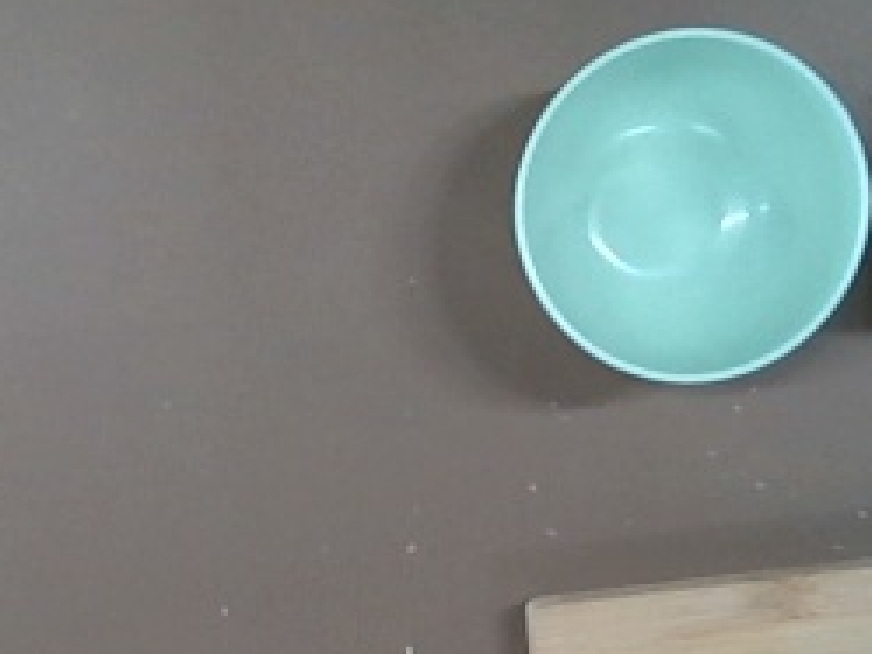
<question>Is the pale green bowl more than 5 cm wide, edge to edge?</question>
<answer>yep</answer>
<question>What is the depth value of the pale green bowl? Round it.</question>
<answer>50 cm</answer>
